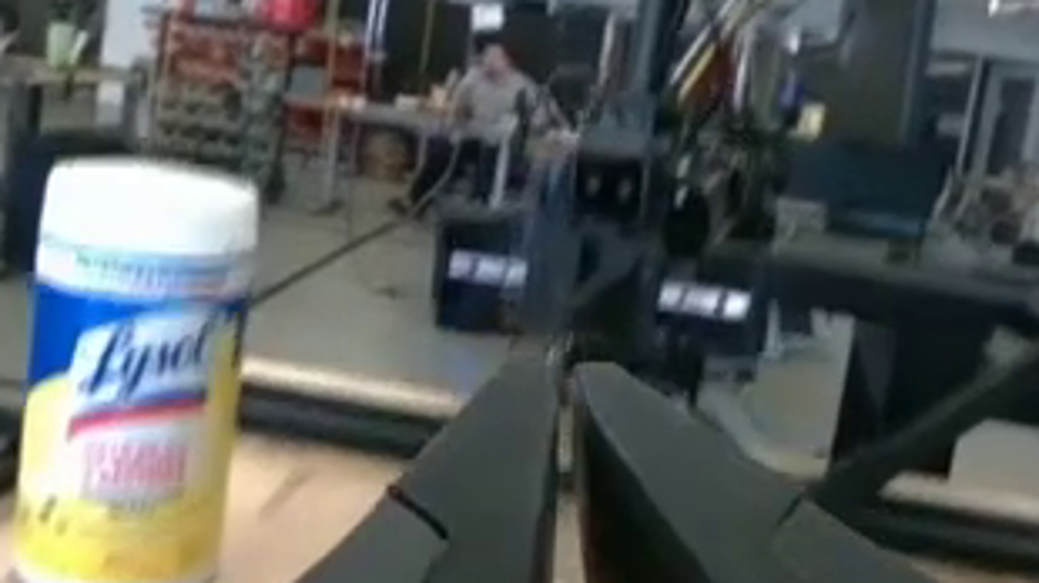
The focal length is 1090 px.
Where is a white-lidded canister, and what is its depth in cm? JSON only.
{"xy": [145, 222], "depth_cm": 51.8}
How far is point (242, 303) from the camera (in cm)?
56.3
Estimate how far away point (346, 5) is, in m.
5.12
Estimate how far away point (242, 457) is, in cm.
66.8
